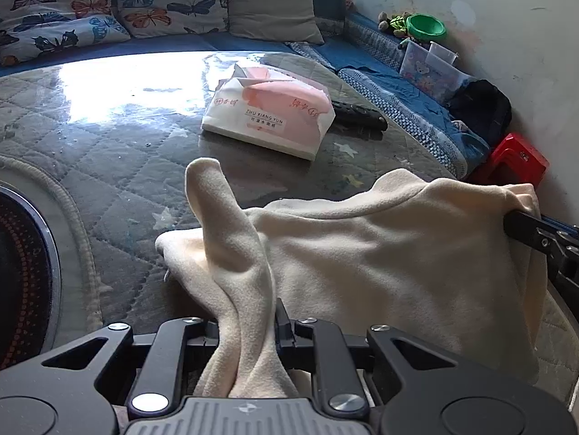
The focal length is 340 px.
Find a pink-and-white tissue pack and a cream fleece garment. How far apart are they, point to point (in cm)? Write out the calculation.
Pink-and-white tissue pack: pixel (270, 113), depth: about 31.2 cm
Cream fleece garment: pixel (374, 250), depth: about 18.9 cm
Gap in the image plane: about 13.3 cm
Depth gap = 31.2 - 18.9 = 12.3 cm
Total distance = sqrt(gap in the image plane^2 + depth gap^2) = sqrt(13.3^2 + 12.3^2) = 18.1 cm
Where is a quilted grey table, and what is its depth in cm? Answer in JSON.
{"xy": [102, 140], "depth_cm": 29.2}
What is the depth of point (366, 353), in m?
0.087
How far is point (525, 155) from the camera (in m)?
1.216
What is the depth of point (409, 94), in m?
1.547
